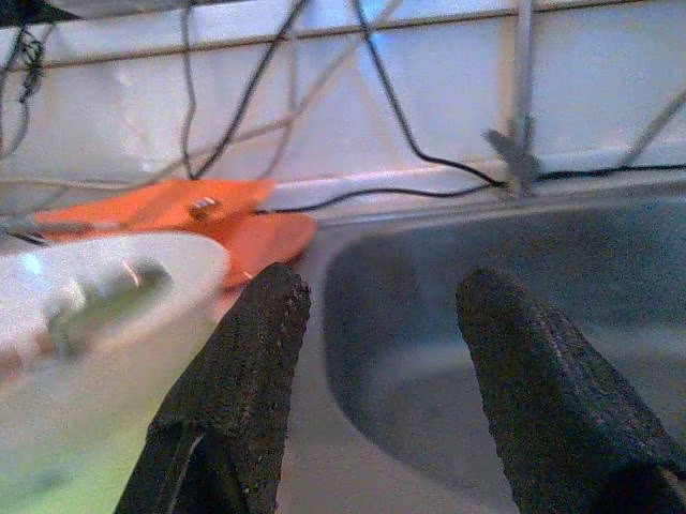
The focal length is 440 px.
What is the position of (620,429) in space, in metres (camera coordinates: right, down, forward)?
(0.036, 0.023, 0.057)

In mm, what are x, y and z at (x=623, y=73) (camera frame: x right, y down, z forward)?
(326, -218, 504)

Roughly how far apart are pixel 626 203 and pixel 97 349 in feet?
1.647

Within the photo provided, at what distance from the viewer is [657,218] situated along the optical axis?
45.2 cm

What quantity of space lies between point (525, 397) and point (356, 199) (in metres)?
0.467

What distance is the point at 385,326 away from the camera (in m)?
0.459

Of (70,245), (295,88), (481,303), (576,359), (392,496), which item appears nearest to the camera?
(576,359)

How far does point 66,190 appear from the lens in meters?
0.517

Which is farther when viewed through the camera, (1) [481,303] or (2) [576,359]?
(1) [481,303]

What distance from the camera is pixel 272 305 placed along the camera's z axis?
82 mm

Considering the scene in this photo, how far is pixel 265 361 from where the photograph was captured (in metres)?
0.071

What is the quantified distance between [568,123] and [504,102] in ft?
0.298

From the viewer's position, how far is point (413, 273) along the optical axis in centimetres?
46.5

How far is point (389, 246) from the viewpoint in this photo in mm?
451

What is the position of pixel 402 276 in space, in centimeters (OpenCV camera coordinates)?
(6.0, 2.0, 46.1)

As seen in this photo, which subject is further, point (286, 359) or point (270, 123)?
point (270, 123)

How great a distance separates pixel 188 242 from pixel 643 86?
56.0 cm

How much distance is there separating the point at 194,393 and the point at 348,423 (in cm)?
13.6

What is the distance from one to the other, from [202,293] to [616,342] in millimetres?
493

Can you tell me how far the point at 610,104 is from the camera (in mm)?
517

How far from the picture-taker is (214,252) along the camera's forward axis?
0.193 metres

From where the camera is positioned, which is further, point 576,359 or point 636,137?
point 636,137

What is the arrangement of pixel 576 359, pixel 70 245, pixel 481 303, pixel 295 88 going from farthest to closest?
pixel 295 88, pixel 70 245, pixel 481 303, pixel 576 359
